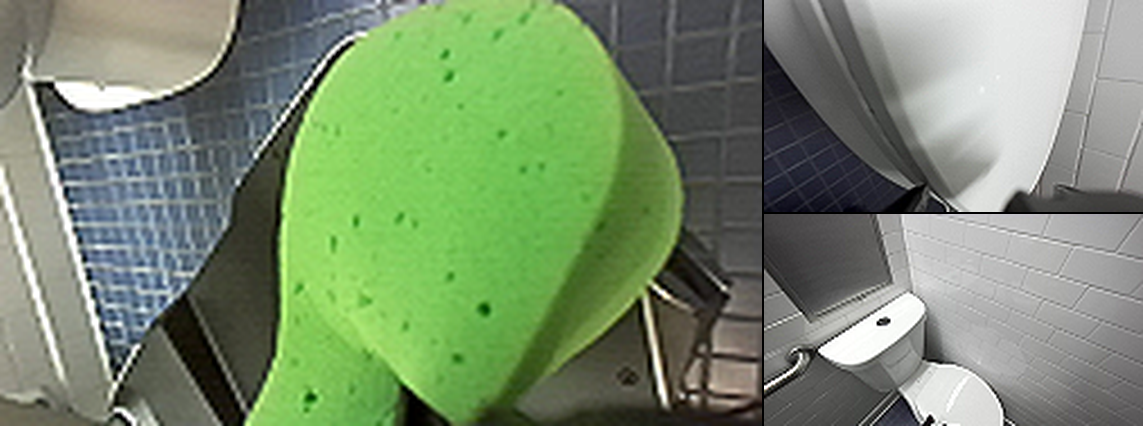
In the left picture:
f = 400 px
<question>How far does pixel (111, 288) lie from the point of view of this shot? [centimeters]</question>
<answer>about 98.0 cm</answer>
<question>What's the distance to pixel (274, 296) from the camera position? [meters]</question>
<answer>about 0.384 m</answer>
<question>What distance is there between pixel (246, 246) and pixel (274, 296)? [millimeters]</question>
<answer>about 59 mm</answer>
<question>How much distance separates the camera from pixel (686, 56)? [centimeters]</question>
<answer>about 41.6 cm</answer>
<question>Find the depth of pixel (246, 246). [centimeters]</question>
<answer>about 39.9 cm</answer>
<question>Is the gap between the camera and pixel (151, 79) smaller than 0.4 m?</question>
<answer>no</answer>
